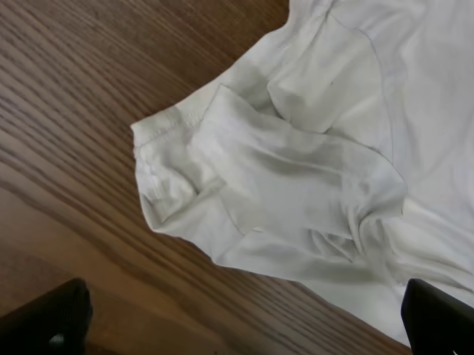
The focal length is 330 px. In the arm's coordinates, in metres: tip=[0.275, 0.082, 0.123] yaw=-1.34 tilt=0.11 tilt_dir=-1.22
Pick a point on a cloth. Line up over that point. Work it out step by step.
Cloth: pixel (333, 168)
Where the gripper would land: (227, 143)
Offset right in the image ≈ 0.077 m
Offset up in the image ≈ -0.021 m
Image right, in the arm's axes = (cos(yaw), sin(yaw)) = (cos(-1.34), sin(-1.34)) = (0.229, -0.973)
Image up, in the arm's axes = (-sin(yaw), cos(yaw)) = (0.973, 0.229)
Move = offset right · image right + offset up · image up = 0.077 · (0.229, -0.973) + (-0.021) · (0.973, 0.229) = (-0.003, -0.080) m
Target = tip + move = (0.275, 0.082) + (-0.003, -0.080) = (0.272, 0.002) m
Length of the move = √((-0.003)² + (-0.080)²) = 0.080 m
Lined up before moving (within 0.02 m)? 0.080 ≥ 0.02, so no
